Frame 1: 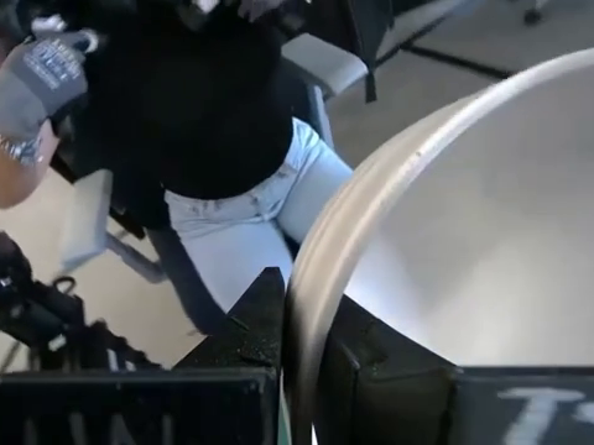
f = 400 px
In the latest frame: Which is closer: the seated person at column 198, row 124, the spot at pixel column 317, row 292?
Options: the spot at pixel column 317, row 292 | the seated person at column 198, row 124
the spot at pixel column 317, row 292
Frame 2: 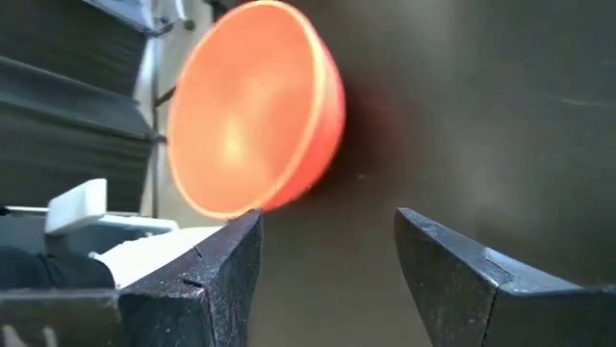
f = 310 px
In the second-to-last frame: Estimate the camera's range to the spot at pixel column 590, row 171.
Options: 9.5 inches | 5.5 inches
5.5 inches
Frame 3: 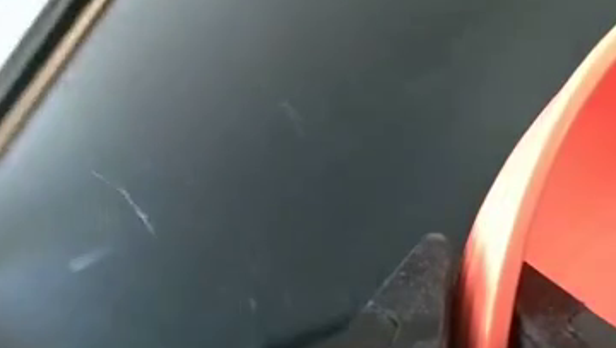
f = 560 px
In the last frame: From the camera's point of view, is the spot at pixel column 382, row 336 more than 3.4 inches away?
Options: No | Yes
No
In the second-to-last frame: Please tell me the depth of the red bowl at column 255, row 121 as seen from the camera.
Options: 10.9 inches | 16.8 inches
10.9 inches
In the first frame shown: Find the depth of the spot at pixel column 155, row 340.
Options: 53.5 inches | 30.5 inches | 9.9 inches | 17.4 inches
53.5 inches
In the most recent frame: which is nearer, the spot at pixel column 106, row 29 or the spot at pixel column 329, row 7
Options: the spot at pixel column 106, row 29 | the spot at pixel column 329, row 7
the spot at pixel column 329, row 7
